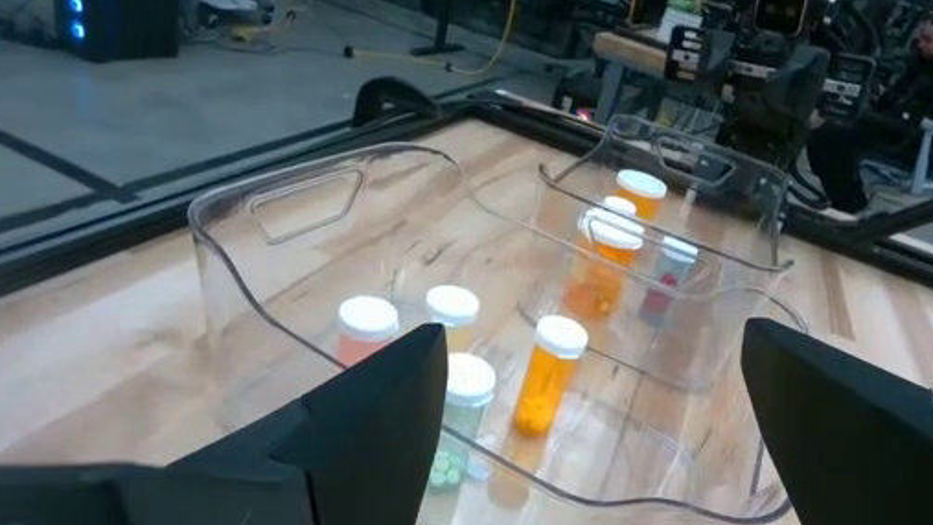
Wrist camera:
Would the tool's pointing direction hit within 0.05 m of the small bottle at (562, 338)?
no
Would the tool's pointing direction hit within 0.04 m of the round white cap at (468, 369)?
no
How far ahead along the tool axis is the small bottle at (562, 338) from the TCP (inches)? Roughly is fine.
approximately 7 in
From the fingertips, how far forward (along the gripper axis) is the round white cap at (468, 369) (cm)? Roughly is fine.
approximately 13 cm
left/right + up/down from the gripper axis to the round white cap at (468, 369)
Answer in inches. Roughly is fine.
left 2 in and down 3 in
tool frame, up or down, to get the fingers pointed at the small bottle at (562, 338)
down
